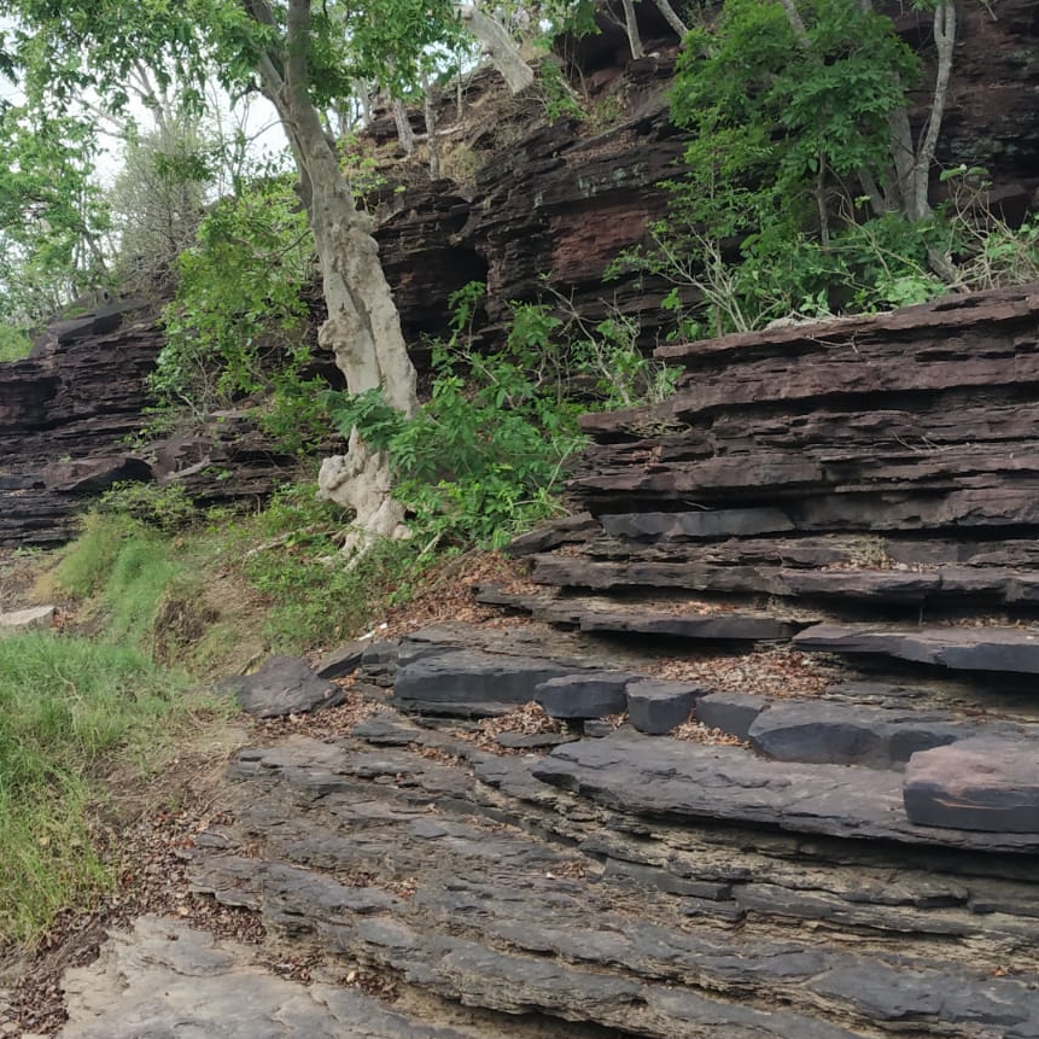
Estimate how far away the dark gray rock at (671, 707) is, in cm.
530.9
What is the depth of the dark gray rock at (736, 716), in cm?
509.8
